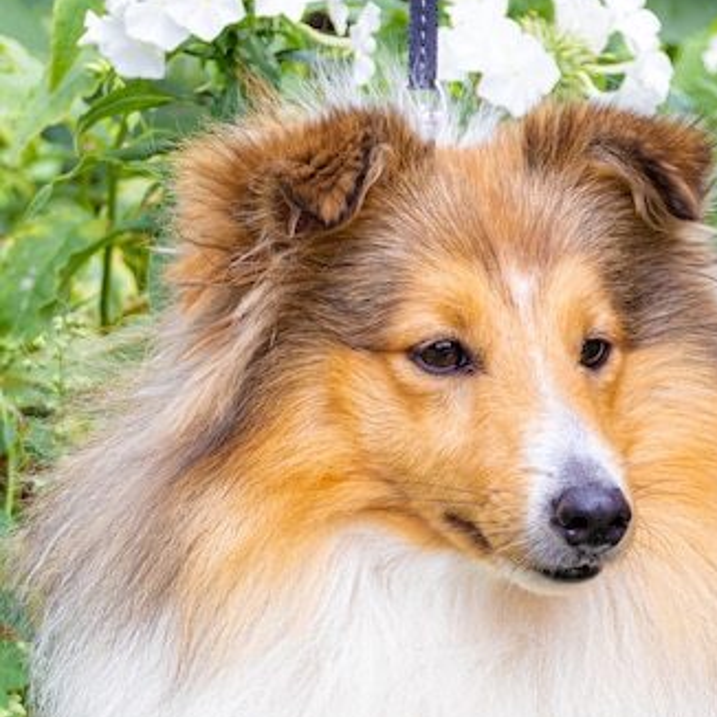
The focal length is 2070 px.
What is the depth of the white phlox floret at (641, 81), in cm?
382.6
